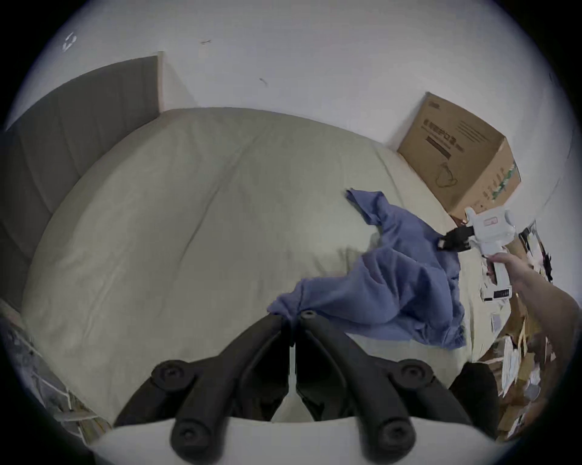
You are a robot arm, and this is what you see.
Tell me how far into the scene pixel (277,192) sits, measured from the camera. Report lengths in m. Approximately 0.352 m
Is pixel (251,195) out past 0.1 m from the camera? Yes
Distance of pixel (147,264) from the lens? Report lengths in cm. Approximately 19.8 cm
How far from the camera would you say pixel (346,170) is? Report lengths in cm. Approximately 49.3 cm
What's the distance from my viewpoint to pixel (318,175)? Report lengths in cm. Approximately 43.3 cm
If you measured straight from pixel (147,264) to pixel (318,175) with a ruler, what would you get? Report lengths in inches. Approximately 16.6 in
